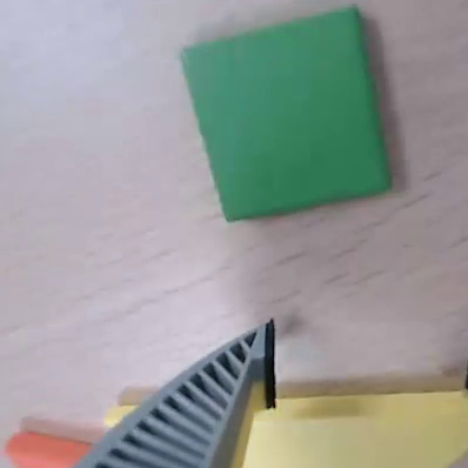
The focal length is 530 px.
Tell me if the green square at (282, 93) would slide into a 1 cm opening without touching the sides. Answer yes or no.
no

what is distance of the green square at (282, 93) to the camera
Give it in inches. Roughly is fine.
4 in

